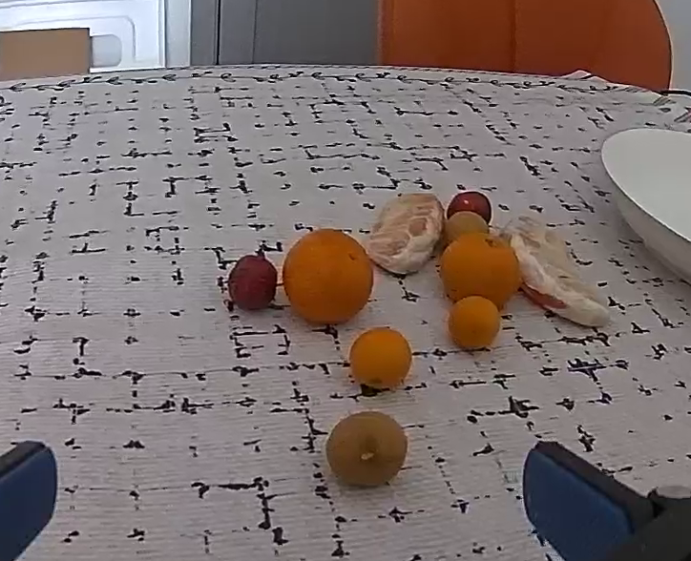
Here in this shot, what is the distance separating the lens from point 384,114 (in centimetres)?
52.3

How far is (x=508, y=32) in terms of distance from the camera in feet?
3.018

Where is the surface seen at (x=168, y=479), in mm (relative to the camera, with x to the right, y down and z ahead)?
(-61, 70, 236)

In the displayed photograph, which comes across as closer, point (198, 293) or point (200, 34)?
point (198, 293)

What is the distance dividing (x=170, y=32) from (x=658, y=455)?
1693mm

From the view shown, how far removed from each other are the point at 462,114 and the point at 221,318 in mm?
307

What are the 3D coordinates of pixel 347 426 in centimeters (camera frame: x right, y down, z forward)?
(0.1, 5.0, 23.9)

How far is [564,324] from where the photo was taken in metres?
0.338

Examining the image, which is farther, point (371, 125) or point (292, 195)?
point (371, 125)

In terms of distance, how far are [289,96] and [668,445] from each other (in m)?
0.388

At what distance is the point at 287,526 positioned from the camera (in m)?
0.226

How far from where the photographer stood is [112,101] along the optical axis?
0.510 m

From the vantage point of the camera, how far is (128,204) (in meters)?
0.379

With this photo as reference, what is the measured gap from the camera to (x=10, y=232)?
0.347 meters

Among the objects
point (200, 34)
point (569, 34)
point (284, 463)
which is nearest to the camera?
point (284, 463)

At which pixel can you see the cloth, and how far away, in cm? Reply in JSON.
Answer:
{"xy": [111, 312], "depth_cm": 30.7}

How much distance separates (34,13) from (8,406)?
1614mm

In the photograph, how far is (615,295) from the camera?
14.24 inches
